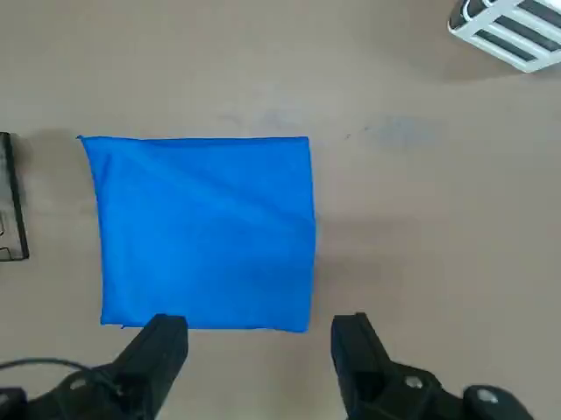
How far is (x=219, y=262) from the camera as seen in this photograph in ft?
1.998

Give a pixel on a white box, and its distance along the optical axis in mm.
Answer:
(513, 26), 472 mm

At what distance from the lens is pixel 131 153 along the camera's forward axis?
0.581 m

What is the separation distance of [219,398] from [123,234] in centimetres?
36.5

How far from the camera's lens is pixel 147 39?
0.553 metres

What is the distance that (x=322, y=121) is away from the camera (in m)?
0.572

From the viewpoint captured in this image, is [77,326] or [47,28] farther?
[77,326]

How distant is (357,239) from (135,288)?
413 mm

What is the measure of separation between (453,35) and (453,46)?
0.057 feet

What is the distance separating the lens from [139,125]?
1.890ft

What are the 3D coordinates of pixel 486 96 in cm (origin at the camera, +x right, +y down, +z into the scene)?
(34.0, -19.6, 56.1)

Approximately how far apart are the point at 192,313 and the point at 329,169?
0.362 m

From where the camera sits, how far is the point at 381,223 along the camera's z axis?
23.48 inches

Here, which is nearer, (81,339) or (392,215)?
(392,215)

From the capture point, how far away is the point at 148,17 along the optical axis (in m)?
0.547

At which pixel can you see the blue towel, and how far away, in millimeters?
(206,231), 600 millimeters

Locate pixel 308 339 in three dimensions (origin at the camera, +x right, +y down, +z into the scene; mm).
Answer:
(47, 235, 633)

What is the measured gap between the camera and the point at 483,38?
1.714 ft
